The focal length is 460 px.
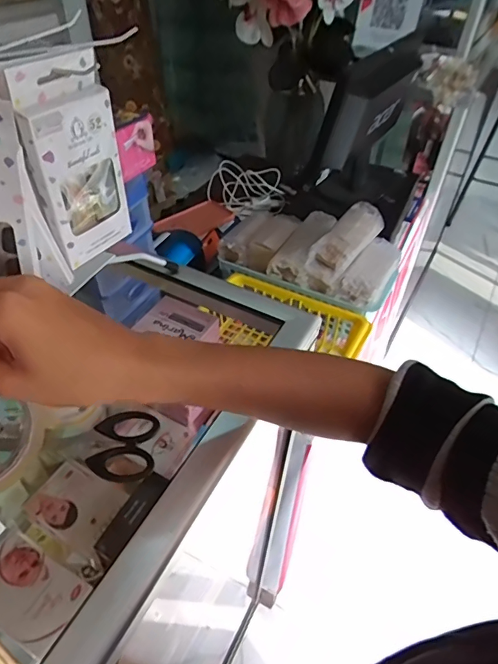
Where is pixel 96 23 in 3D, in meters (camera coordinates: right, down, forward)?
(-0.700, -1.417, 2.105)

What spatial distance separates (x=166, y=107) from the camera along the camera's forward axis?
2550mm

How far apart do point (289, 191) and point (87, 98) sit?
0.87 m

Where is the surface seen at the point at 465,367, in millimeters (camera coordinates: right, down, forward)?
(855, 139, 1812)

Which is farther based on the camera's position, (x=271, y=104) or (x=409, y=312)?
(x=409, y=312)

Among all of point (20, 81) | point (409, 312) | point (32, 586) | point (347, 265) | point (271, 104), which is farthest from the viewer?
point (409, 312)

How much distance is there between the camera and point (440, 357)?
73.93 inches

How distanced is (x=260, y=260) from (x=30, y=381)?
0.56m

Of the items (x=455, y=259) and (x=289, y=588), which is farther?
(x=455, y=259)

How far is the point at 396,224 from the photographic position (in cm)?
103.4

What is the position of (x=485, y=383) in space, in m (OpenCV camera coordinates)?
(0.914, 0.198, 1.772)

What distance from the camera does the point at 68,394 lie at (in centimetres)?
26.4

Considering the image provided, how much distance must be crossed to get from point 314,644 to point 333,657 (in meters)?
0.05

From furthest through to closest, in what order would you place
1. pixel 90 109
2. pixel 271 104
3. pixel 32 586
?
pixel 271 104
pixel 32 586
pixel 90 109

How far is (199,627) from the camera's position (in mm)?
1157

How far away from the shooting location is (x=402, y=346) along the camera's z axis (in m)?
2.00

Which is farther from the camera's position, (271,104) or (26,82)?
(271,104)

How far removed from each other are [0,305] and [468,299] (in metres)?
2.10

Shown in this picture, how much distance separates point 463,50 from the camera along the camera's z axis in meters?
1.24

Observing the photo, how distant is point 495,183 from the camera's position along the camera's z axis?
2.19 m

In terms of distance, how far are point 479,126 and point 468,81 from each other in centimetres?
117.2

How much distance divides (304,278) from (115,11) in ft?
6.80

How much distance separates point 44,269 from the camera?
1.071ft
